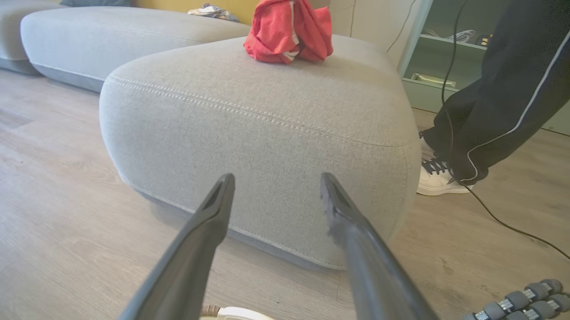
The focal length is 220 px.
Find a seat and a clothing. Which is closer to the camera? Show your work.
Seat: pixel (267, 134), depth ≈ 28.9 cm
Clothing: pixel (271, 33), depth ≈ 34.9 cm
Comparison: 28.9 < 34.9
Answer: seat
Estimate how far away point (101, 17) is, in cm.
84.8
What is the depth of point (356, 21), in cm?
144.3
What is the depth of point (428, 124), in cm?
130.0
